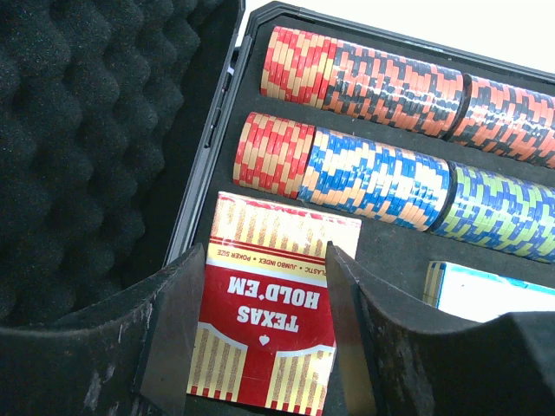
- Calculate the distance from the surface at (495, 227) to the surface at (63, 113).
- 0.188 metres
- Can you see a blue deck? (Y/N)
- Y
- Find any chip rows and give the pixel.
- (381, 173)
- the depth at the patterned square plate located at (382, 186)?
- I can't tell, because I don't see any patterned square plate.
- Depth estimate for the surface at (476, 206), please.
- 0.161 metres
